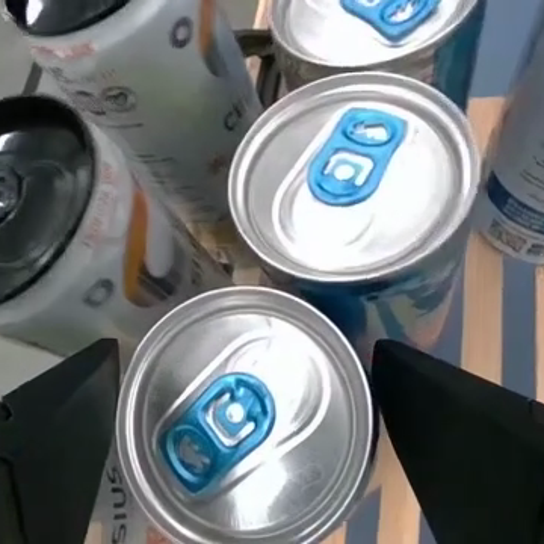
By how much should the gripper move forward to bring its tips level with the silver-and-blue can at <411, 38>? No need to be exact. Write numbers in words. Answer: Twenty millimetres.
In the image, to point at the matching can at <52, 257>, up or down for the end effector? Answer: Up.
is the matching can at <52, 257> on the gripper's right side Answer: No.
How big is the sideways gap from the hand to the silver-and-blue can at <411, 38>, and which way? No need to be exact. Write numbers in words. Answer: Thirty-five millimetres to the right.
From the camera, how far is the matching can at <52, 257>? No need to be exact. Write numbers in words. Answer: Ninety-five millimetres.
